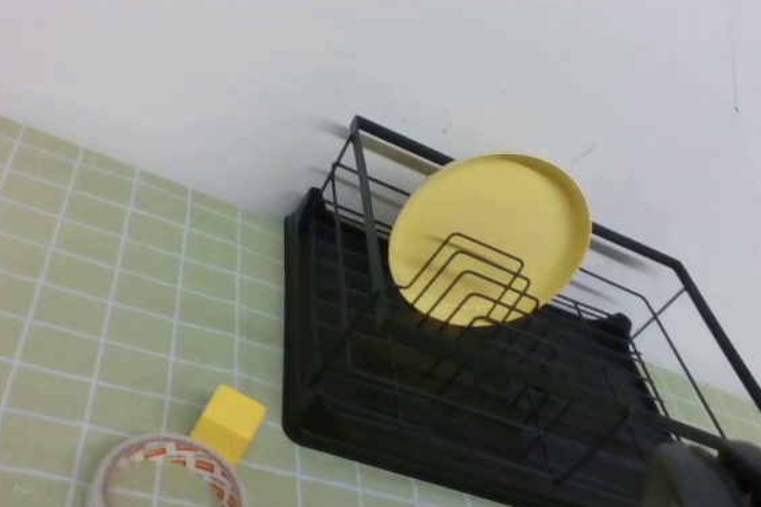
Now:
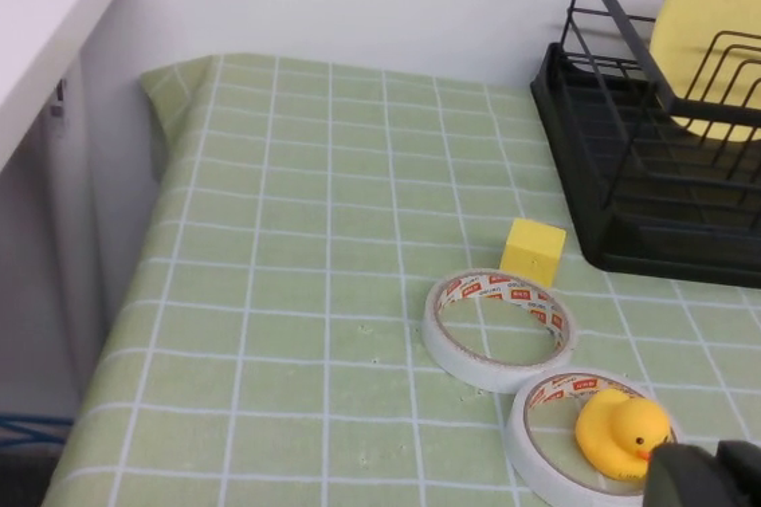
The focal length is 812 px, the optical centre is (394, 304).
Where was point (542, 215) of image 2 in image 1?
[256, 371]
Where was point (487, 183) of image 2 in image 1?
[211, 324]
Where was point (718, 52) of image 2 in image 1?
[452, 246]
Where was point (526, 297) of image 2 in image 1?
[210, 469]
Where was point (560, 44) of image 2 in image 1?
[320, 191]
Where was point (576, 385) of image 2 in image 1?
out of view
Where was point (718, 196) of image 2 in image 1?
[420, 381]
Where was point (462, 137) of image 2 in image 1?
[200, 265]
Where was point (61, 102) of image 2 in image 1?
out of view
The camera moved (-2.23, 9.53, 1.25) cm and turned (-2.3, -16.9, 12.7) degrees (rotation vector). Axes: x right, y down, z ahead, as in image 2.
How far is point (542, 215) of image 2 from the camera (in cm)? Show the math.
In image 1: (256, 371)
Lens distortion: small
Corrected for the turn = (256, 371) rotated by (2.3, 16.9, -12.7) degrees = (510, 340)
Parallax in y = 340 - 215 = 125 px
Pixels from centre = 340 - 304 = 36 px
Depth = (focal length * move down - pixels from centre * move ahead) / parallax = (812 * 9.53 - 36 * 1.25) / 125 = (7738.36 - 45) / 125 = 7693.36 / 125 = 61.5 cm
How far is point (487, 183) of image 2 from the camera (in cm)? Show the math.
In image 1: (211, 324)
Lens distortion: small
Corrected for the turn = (211, 324) rotated by (2.3, 16.9, -12.7) degrees = (457, 304)
Parallax in y = 304 - 183 = 121 px
Pixels from centre = 304 - 304 = 0 px
Depth = (focal length * move down - pixels from centre * move ahead) / parallax = (812 * 9.53 - 0 * 1.25) / 121 = (7738.36 - 0) / 121 = 7738.36 / 121 = 64.0 cm
